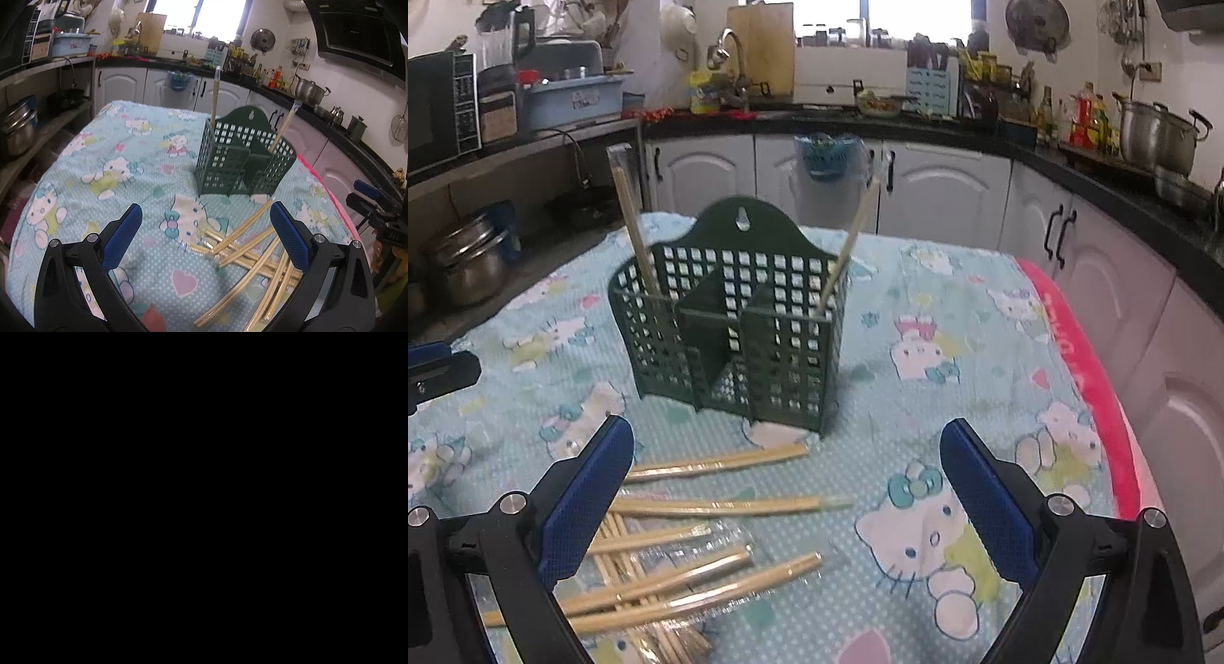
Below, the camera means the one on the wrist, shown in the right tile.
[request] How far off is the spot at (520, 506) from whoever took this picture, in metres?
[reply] 0.058 m
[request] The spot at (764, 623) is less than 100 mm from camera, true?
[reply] no
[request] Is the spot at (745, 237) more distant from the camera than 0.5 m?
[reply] no
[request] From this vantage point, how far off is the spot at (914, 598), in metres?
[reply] 0.185 m
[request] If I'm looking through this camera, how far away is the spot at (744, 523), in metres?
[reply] 0.229 m
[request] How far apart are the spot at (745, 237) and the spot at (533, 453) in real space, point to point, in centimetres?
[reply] 25.5 cm
